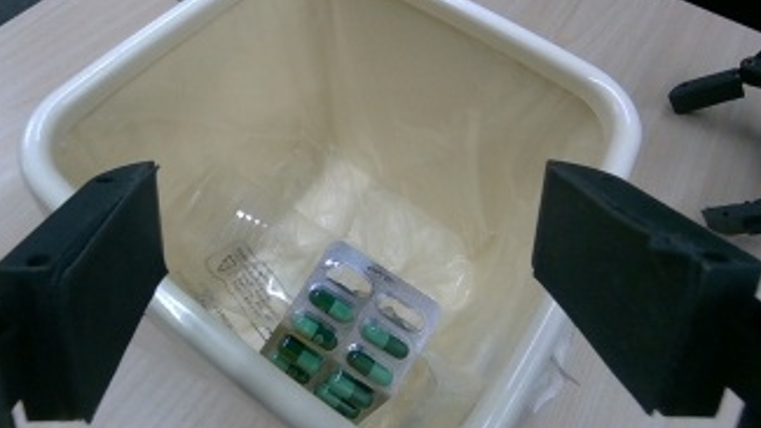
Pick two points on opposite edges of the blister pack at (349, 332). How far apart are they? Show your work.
Actual size: about 5.3 cm
Edges: (295, 296), (408, 371)
Size in pixels = sqrt((408 - 295)^2 + (371 - 296)^2) = 136 px
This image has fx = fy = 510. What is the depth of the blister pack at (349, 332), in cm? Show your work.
Depth = focal length * actual size / size in pixels = 510 * 5.3 / 136 = 19.9 cm
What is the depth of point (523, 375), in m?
0.122
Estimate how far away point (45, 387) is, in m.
0.066
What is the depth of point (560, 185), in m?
0.089
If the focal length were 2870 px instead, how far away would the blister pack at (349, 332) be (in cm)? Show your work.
Depth = focal length * actual size / size in pixels = 2870 * 5.3 / 136 = 111.8 cm
